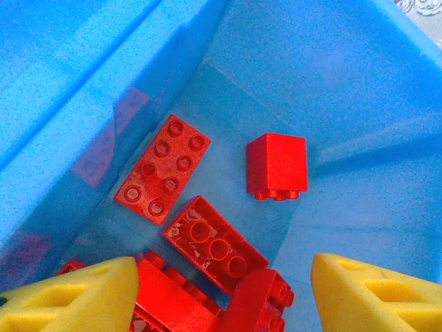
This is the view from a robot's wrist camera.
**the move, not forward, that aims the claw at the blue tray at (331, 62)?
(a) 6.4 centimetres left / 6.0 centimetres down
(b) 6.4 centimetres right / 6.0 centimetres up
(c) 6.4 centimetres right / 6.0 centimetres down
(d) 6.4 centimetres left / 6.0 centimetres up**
(b) 6.4 centimetres right / 6.0 centimetres up

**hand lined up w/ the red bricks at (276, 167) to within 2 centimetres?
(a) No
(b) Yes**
(a) No

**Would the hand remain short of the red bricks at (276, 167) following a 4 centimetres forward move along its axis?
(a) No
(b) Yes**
(b) Yes

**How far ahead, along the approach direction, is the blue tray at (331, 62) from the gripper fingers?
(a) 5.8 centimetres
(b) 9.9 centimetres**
(b) 9.9 centimetres

